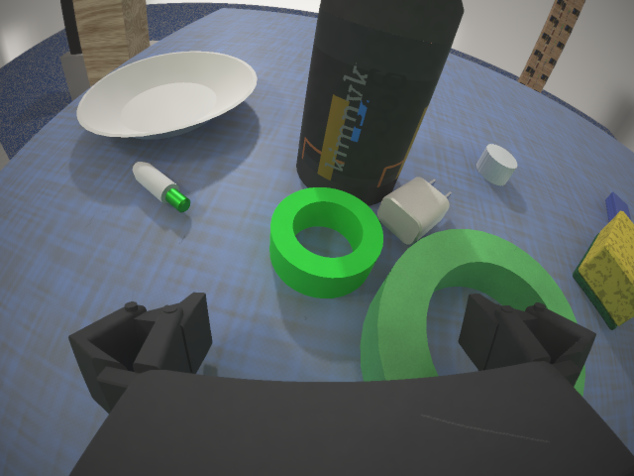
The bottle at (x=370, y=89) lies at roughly 12.1 cm from the camera.
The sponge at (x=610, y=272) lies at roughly 14.3 cm from the camera.
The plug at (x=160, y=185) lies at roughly 15.1 cm from the camera.
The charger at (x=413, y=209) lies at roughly 15.5 cm from the camera.
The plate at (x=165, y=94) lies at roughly 22.2 cm from the camera.
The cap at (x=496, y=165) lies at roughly 20.6 cm from the camera.
